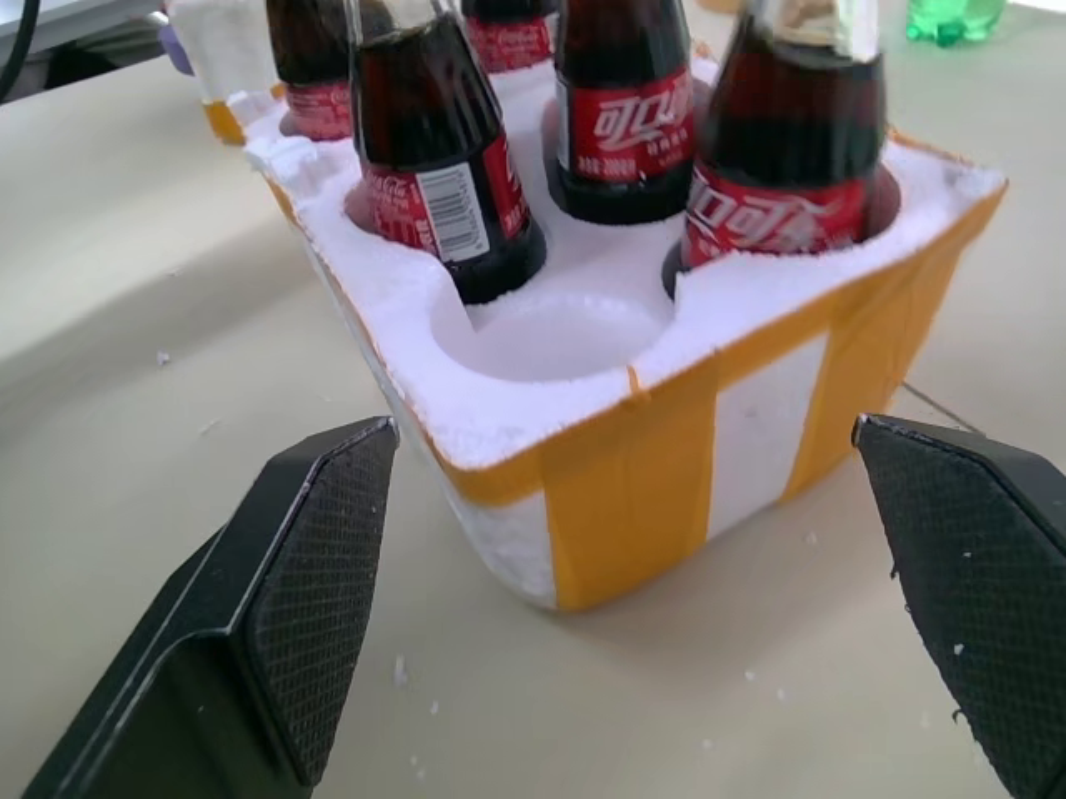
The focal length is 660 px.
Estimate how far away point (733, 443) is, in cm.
18.0
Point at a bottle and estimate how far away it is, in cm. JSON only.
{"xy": [620, 170], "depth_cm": 22.5}
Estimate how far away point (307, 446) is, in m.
0.083
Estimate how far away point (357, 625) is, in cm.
8.0
